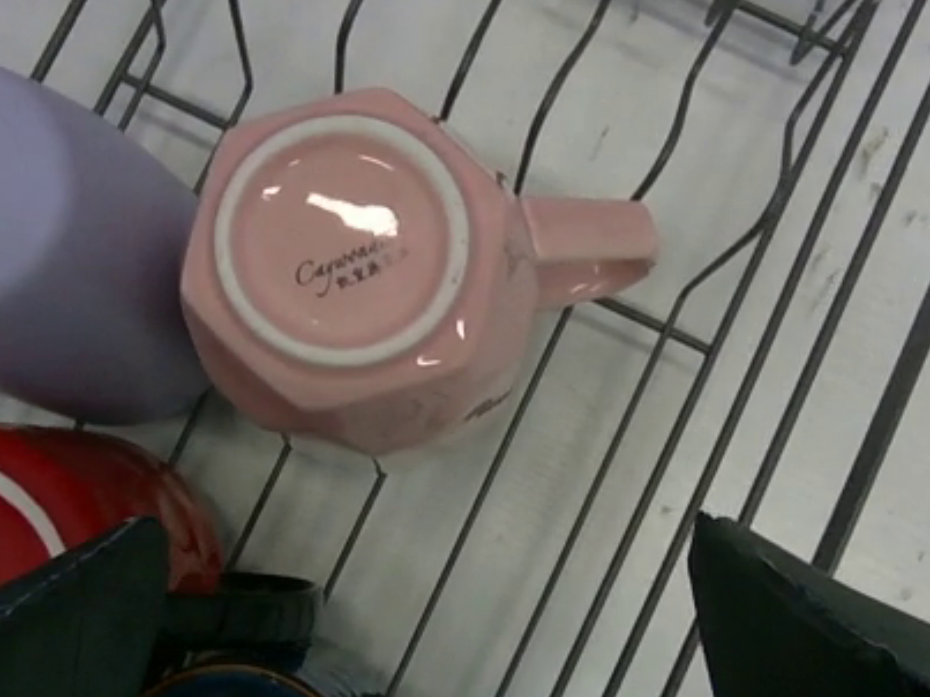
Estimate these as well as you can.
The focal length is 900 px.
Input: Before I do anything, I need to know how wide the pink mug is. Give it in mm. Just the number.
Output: 69
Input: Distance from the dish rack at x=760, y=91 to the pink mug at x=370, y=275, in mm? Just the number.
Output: 208
